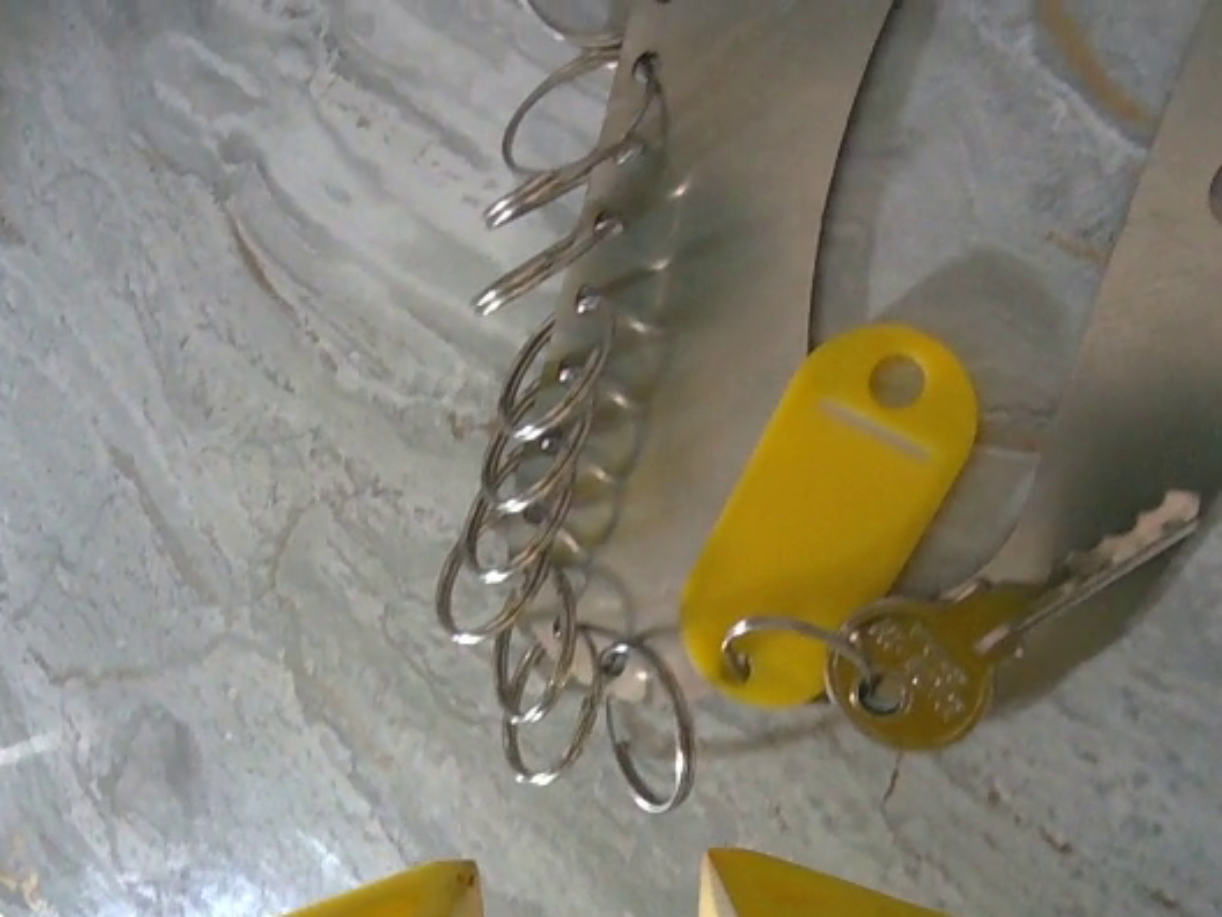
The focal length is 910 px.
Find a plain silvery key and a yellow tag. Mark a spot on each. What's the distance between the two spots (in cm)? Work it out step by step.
Plain silvery key: at (936, 654), depth ≈ 10.1 cm
Yellow tag: at (864, 445), depth ≈ 10.5 cm
Difference in the image plane ≈ 2.5 cm
Depth difference = 10.5 - 10.1 = 0.4 cm
Distance = √(difference in the image plane² + depth difference²) = √(2.5² + 0.4²) = 2.5 cm
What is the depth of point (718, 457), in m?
0.119
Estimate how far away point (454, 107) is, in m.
0.138
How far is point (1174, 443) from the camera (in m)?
0.091
